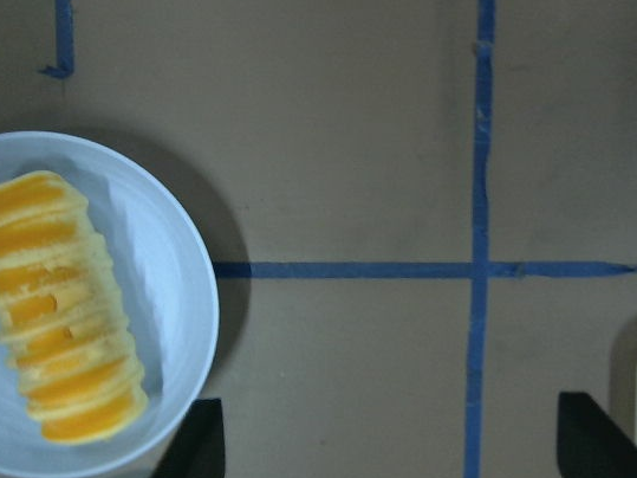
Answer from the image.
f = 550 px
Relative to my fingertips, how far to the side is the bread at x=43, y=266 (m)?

Left: 0.173 m.

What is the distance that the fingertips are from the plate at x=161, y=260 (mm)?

212 mm.

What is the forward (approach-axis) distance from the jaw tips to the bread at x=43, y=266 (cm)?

13.2 cm.

